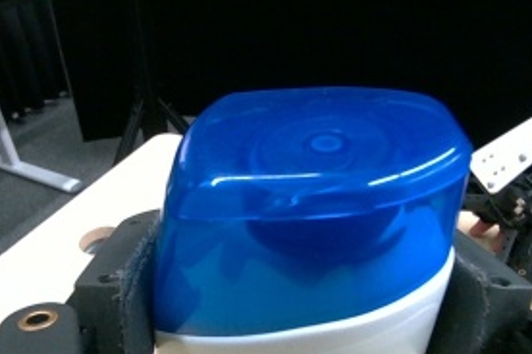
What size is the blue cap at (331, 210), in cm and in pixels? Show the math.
True span: about 4.8 cm
Endpoints: (164, 210), (457, 210)
Span in the image = 457 - 164 = 293 px
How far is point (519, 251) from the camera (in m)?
0.37
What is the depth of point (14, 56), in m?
2.02
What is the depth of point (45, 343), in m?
0.06
